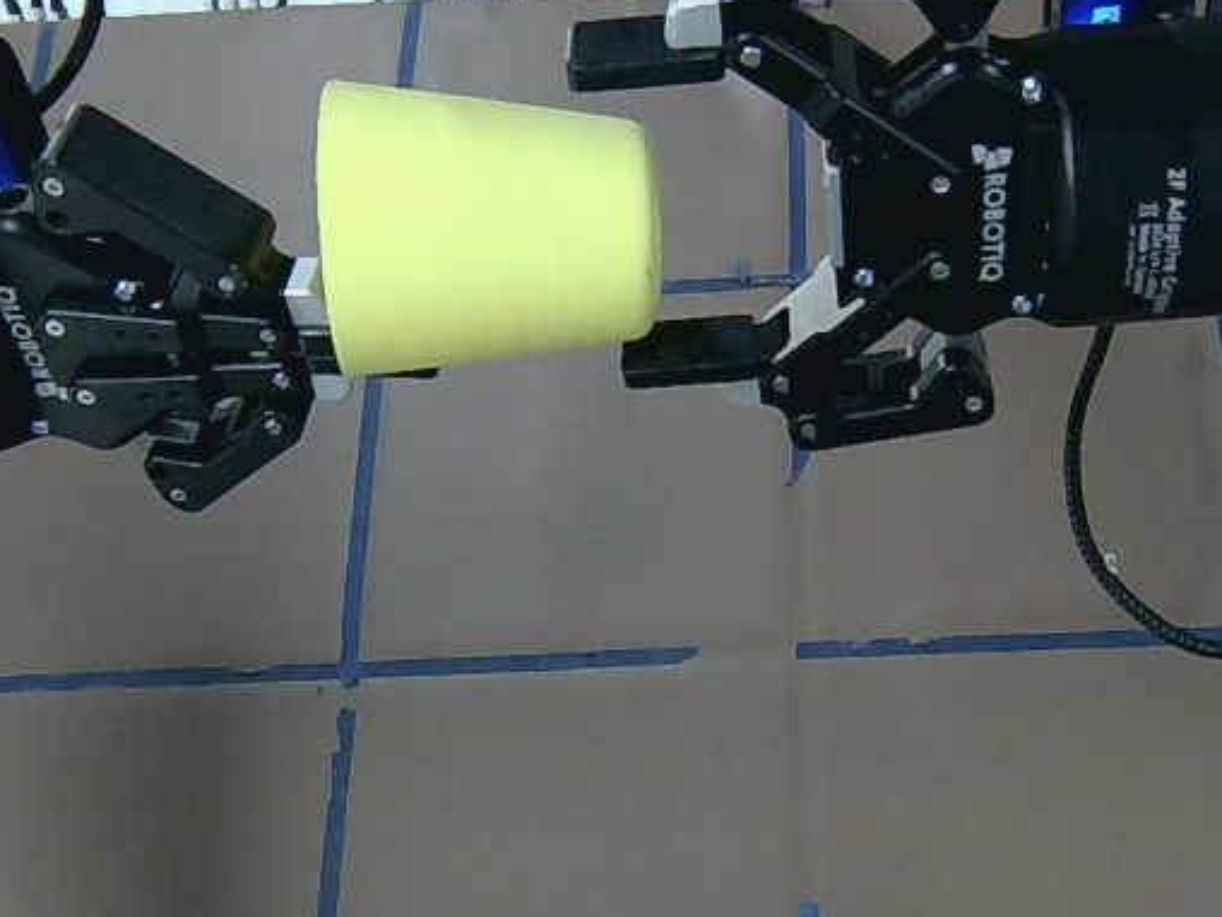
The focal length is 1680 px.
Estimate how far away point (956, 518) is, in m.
0.909
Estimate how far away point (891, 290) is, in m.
0.440
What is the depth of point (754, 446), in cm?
93.9
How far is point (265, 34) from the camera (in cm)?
109.0
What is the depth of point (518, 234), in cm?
42.6
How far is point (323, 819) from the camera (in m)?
0.861
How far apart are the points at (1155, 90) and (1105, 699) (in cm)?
49.4
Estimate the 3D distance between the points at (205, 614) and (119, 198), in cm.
50.3
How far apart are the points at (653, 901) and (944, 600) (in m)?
0.223
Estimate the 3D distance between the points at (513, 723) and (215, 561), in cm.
20.1
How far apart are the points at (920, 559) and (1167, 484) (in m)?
0.141
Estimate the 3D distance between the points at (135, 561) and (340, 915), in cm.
24.7
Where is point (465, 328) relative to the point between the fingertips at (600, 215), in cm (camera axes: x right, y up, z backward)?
-3.5, -3.0, 0.1
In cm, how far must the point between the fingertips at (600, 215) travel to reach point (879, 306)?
7.7
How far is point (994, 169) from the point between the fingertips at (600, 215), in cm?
10.3
